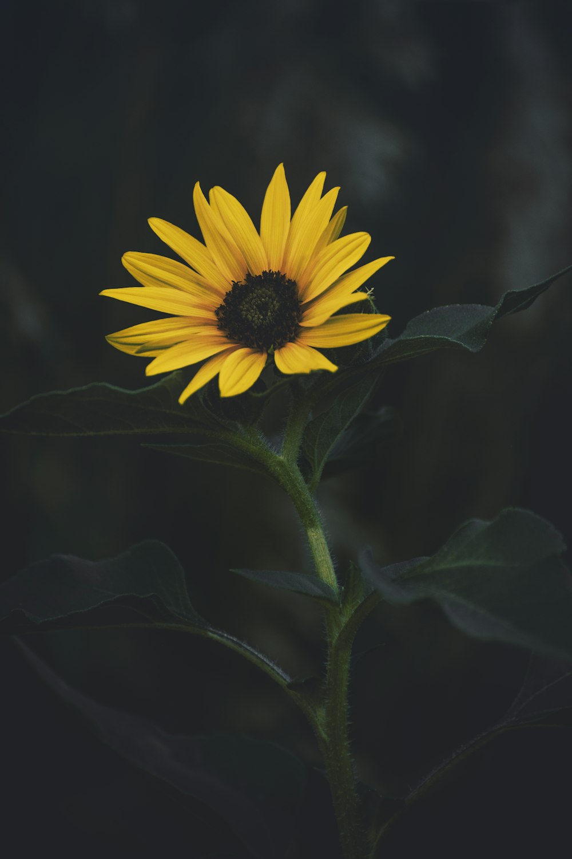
<question>Distance of the sunflower near (250,290) relative to the surface at (211,300)?</question>
<answer>1.4 cm</answer>
<question>Distance of the flower disc florets near (261,311) relative to the yellow petal near (161,300)?</question>
<answer>3.1 cm</answer>
<question>Distance of the surface at (543,676) relative to the surface at (338,597)?</question>
<answer>8.8 cm</answer>
<question>i need the depth for the sunflower near (250,290)</question>
<answer>35.6 cm</answer>
